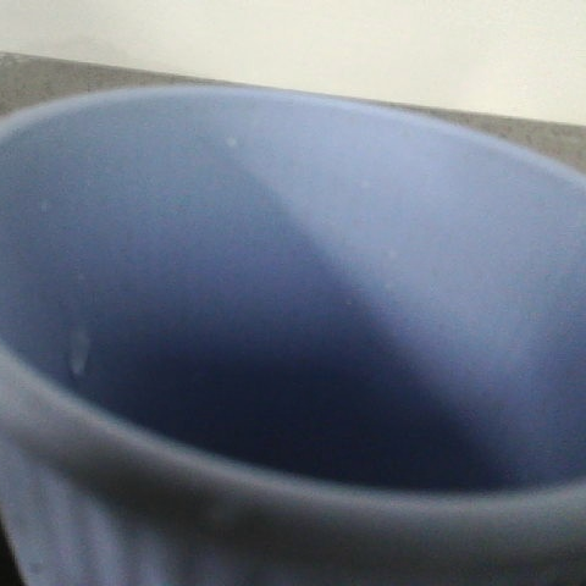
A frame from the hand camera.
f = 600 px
Query: fingertips to the light blue cup, full move in tool frame pls
I need it in centimeters.
Result: left: 0.3 cm, up: 2.1 cm and forward: 0.4 cm
